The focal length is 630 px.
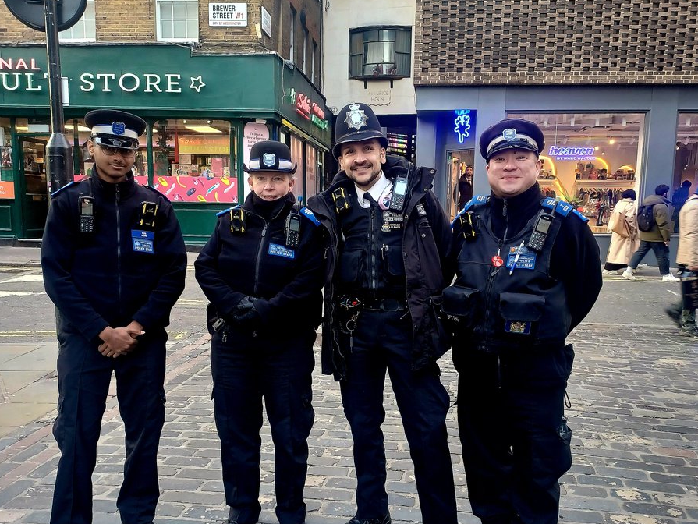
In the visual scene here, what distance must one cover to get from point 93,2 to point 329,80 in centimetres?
1096

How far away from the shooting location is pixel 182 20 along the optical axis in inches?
662

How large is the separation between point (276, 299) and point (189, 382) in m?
3.29

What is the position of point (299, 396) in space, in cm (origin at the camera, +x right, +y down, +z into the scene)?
(-26, 71, 328)

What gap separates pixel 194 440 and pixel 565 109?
13.8 metres

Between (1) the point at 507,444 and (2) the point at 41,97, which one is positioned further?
(2) the point at 41,97

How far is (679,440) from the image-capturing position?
4.57 metres

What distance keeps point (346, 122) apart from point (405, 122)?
24.1 meters

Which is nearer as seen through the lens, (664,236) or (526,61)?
(664,236)

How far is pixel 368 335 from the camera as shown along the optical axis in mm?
3087

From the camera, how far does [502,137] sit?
2.96 metres

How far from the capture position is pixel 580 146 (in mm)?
15910

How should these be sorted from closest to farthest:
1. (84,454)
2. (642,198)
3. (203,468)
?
(84,454)
(203,468)
(642,198)

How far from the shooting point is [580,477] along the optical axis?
12.9ft

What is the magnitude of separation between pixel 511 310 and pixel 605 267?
1321cm

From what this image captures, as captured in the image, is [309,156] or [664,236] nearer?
[664,236]

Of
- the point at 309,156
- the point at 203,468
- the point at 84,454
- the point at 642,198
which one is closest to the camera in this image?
the point at 84,454

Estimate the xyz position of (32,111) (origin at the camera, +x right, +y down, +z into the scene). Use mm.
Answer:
(-8413, -3991, 17093)

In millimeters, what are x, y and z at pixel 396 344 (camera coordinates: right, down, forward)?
(234, 405, 3048)

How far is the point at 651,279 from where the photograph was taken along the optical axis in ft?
43.4

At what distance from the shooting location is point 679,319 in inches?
330

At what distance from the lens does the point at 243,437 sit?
3295 mm

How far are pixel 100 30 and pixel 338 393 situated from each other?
14678mm
